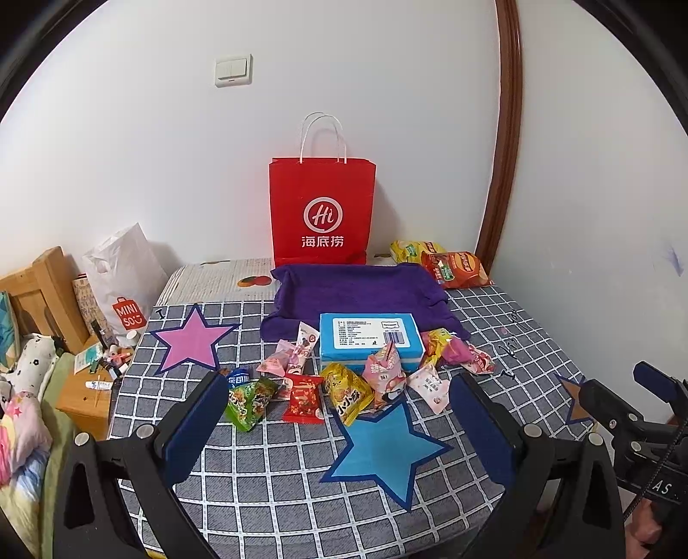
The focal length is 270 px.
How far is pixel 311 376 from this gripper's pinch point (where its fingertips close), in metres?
0.252

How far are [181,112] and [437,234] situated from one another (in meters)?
0.825

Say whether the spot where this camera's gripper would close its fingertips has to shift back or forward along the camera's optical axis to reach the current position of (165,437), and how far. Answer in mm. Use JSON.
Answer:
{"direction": "back", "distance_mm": 70}

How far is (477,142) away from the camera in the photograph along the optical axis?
631 mm

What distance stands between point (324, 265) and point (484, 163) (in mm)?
623

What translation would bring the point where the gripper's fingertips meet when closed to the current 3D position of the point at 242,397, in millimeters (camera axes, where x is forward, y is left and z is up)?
(175, 123, -91)

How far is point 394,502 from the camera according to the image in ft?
0.775

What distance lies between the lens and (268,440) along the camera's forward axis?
296 millimetres

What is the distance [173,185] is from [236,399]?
563mm

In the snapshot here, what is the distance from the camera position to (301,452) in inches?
11.29

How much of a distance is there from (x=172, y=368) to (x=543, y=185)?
3.274ft

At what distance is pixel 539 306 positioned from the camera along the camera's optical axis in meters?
0.631

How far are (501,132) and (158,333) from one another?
1.075 metres

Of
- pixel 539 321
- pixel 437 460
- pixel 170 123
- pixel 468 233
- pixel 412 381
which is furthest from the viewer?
pixel 468 233

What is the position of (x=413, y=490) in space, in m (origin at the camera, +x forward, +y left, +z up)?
(0.248, -0.090, -0.231)

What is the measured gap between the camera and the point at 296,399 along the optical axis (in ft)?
1.098

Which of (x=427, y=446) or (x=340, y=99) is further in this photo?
(x=340, y=99)

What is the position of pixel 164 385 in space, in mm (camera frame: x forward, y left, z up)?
(338, 280, -138)

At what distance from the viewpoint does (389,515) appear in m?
0.220

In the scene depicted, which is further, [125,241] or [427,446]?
[125,241]

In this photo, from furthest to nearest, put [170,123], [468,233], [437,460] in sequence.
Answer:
[468,233] > [170,123] > [437,460]

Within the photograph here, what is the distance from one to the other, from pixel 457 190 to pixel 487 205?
0.474ft

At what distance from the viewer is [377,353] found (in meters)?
0.369

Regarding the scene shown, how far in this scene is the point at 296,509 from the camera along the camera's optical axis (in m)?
0.223

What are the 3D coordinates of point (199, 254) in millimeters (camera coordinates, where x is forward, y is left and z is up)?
(665, 393, 124)

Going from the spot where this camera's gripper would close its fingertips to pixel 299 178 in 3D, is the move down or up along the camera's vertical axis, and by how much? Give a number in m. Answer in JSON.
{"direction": "up", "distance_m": 0.282}

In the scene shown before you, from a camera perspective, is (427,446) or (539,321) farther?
(539,321)
